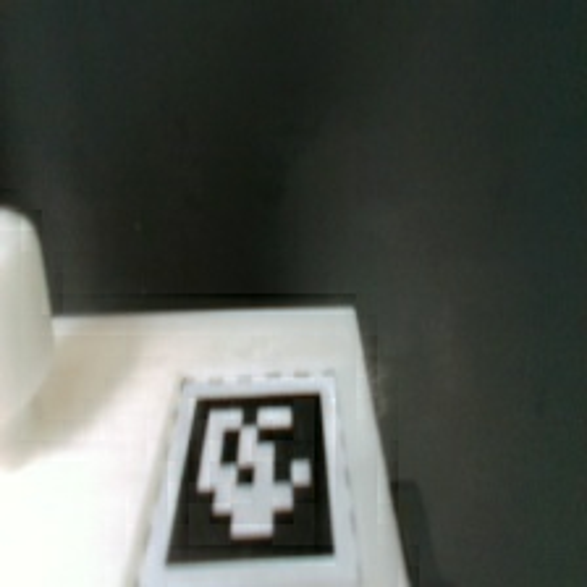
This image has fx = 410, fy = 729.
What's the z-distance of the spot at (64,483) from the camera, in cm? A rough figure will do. 8cm
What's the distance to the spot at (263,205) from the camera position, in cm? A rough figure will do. 12cm
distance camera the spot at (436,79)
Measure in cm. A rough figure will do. 11cm
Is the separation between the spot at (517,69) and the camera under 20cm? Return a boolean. true
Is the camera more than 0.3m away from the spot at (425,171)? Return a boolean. false
